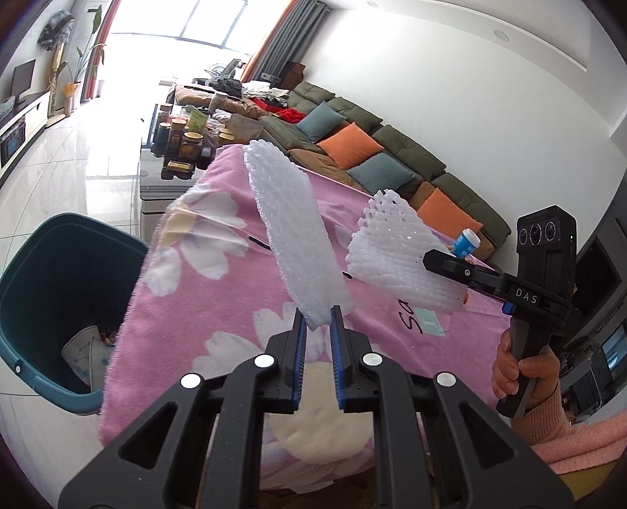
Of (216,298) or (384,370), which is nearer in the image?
(384,370)

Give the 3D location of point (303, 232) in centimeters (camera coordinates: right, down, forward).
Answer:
(-0.7, -1.0, 12.5)

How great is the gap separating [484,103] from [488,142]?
35.6 centimetres

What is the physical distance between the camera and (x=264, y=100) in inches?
88.81

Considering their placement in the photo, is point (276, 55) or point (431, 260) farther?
point (276, 55)

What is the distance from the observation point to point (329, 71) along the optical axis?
94.81 inches

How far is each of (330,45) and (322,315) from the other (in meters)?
3.581

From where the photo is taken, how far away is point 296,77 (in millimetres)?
2662

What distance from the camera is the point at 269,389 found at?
67mm

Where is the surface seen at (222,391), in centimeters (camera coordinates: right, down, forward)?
(-3.2, 4.7, 6.6)

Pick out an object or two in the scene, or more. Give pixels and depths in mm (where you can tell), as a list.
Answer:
- pink tablecloth (204, 298): 175 mm
- white foam net (292, 231)

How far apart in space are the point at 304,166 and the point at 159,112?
3.287 feet

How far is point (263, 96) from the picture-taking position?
2.260 metres

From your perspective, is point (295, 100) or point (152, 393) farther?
point (295, 100)

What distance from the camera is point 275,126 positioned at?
1.847 meters

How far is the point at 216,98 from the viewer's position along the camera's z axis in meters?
1.310

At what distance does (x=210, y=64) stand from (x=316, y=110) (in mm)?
2899

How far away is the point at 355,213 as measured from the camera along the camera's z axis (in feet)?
1.240
